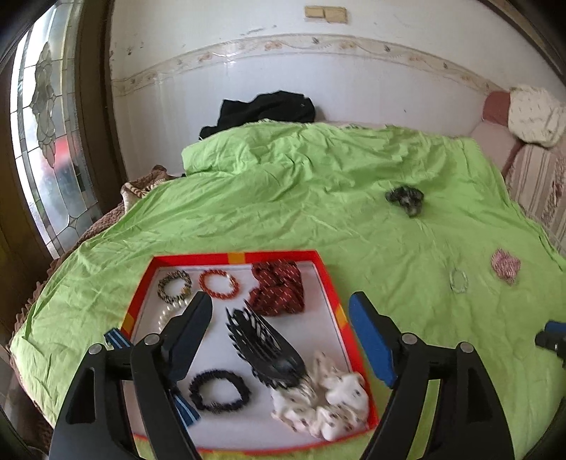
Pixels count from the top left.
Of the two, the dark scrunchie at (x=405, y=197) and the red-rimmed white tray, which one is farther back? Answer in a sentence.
Of the dark scrunchie at (x=405, y=197) and the red-rimmed white tray, the one farther from the camera is the dark scrunchie.
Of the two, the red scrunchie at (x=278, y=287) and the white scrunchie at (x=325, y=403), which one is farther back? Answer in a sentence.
Of the red scrunchie at (x=278, y=287) and the white scrunchie at (x=325, y=403), the one farther from the camera is the red scrunchie.
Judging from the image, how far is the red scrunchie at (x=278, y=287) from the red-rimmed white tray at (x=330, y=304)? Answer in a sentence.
The distance separating the red scrunchie at (x=278, y=287) and the red-rimmed white tray is roughly 7.3 cm.
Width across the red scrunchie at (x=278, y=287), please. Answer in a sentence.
For the red scrunchie at (x=278, y=287), the width is 6.5 cm.
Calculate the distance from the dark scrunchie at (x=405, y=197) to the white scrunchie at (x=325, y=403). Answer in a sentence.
The vector from the dark scrunchie at (x=405, y=197) to the white scrunchie at (x=325, y=403) has a length of 46.9 cm.
